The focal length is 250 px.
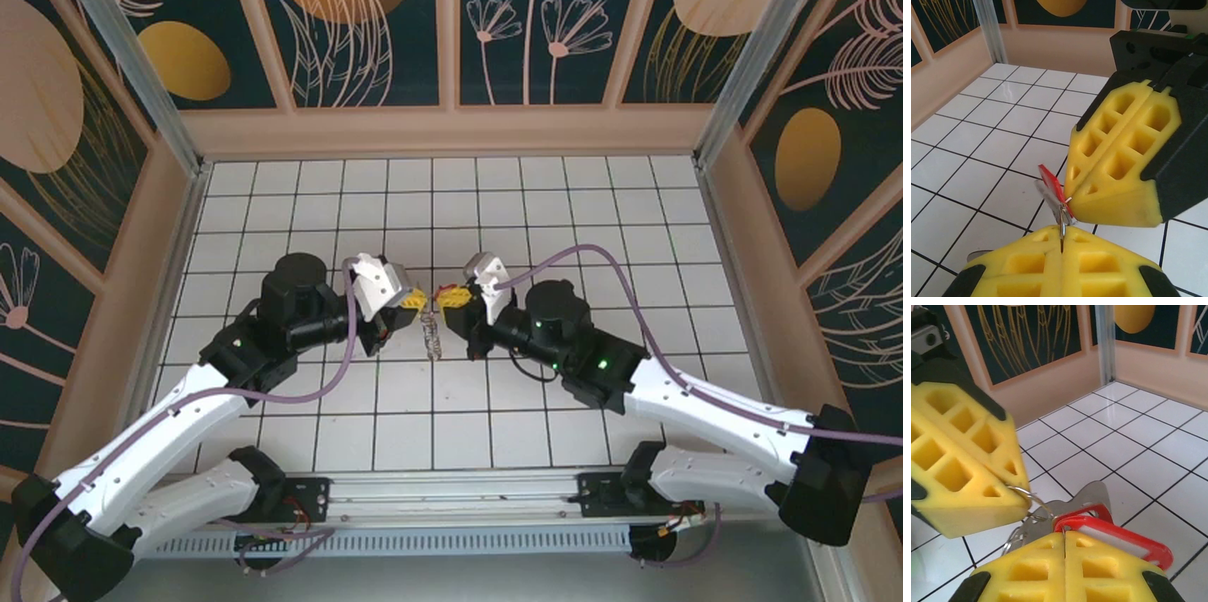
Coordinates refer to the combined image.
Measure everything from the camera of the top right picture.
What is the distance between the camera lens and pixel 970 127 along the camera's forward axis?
1.945 feet

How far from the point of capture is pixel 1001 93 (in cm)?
69.5

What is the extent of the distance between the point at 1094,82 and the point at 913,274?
590mm

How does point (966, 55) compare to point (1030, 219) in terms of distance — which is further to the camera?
point (966, 55)

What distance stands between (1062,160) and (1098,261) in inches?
16.49

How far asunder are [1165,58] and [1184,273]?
321 millimetres

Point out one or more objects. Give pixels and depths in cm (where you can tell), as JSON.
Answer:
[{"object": "keyring", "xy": [1062, 225]}, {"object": "red plastic tag", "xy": [1050, 179], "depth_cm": 12.9}]

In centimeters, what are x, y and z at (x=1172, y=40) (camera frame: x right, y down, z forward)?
(5.2, -5.0, 11.2)

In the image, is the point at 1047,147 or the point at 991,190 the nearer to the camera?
the point at 991,190

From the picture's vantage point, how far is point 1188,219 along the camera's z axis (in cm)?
37.9

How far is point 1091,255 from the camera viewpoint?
7.2 cm

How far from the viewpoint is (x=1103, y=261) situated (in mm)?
73

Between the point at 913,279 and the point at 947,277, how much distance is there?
52 millimetres

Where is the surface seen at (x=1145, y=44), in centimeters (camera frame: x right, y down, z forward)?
(4.2, -5.1, 12.0)

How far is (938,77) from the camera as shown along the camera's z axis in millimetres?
691

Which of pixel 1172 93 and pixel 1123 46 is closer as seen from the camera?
pixel 1172 93

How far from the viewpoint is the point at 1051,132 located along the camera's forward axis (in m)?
0.553

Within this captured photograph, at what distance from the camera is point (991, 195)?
0.446 m
